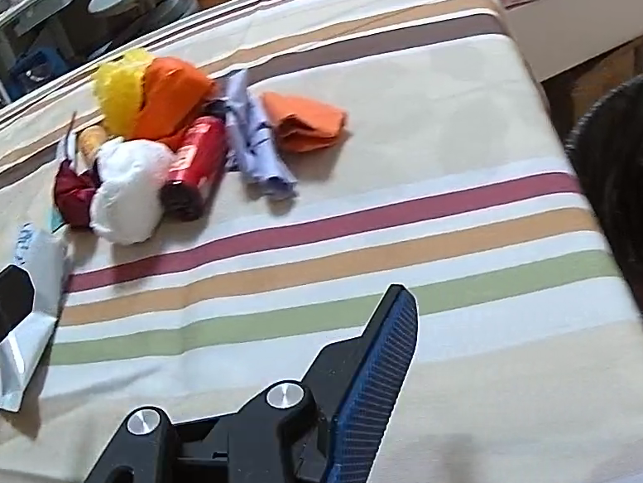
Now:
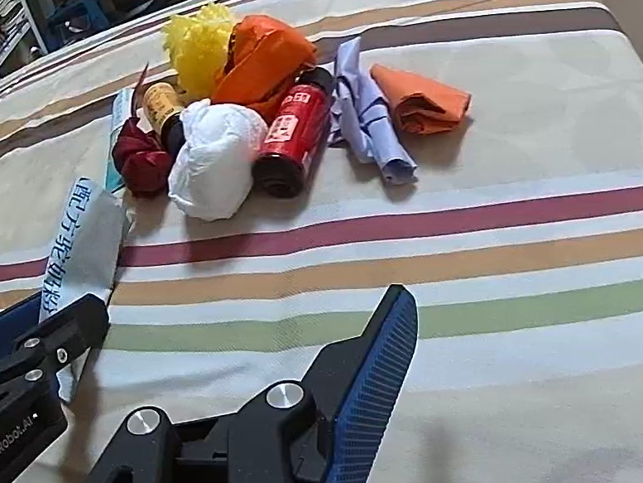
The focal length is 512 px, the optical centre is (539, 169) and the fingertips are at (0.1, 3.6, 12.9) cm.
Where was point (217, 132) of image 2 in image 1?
[125, 166]
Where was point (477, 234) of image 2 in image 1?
[345, 239]
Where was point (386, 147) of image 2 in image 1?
[266, 166]
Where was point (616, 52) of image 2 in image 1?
[493, 56]
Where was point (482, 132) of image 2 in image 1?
[357, 145]
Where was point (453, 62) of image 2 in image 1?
[342, 81]
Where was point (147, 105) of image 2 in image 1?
[82, 147]
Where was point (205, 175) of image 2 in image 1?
[116, 205]
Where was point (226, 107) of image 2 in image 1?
[135, 143]
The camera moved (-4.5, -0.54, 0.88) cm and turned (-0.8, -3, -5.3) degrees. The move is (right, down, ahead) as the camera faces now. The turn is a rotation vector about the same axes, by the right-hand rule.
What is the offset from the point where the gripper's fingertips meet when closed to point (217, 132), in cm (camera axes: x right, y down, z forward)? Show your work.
In image 1: (125, 166)
Lens distortion: too large to triangulate
Estimated depth ≈ 16.4 cm
Right of the camera ≈ -12.1 cm
Down from the camera ≈ -1.4 cm
From the fingertips = (right, down, depth) − fingertips = (-12.1, -1.4, 16.4) − (0.1, 3.6, 12.9) = (-12.2, -5.0, 3.5) cm
Is that point where the fingertips would close? no
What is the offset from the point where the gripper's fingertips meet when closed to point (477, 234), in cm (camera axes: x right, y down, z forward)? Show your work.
In image 1: (345, 239)
Lens distortion: too large to triangulate
Estimated depth ≈ 17.7 cm
Right of the camera = (x − centre x) × depth / focal length = (477 − 539) × 17.7 / 512 = -2.1 cm
Down from the camera = (y − centre y) × depth / focal length = (234 − 169) × 17.7 / 512 = 2.2 cm
From the fingertips = (right, down, depth) − fingertips = (-2.1, 2.2, 17.7) − (0.1, 3.6, 12.9) = (-2.2, -1.4, 4.8) cm
Is that point where the fingertips would close? no
